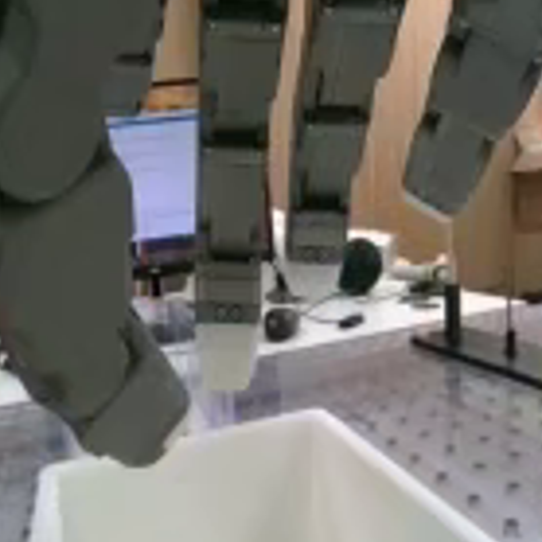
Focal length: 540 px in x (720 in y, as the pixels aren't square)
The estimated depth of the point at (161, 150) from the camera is 1.167m.
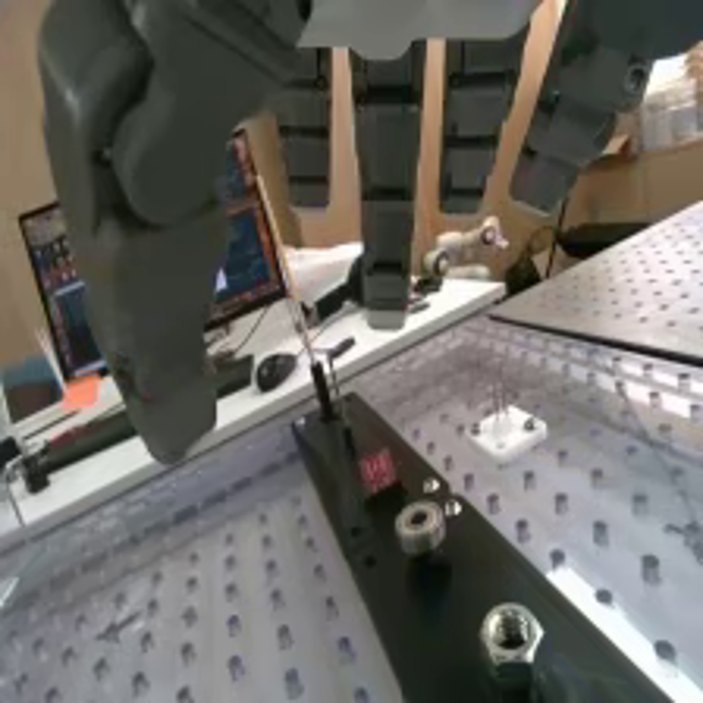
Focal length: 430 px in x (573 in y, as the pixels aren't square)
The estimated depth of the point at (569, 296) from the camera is 0.470m.
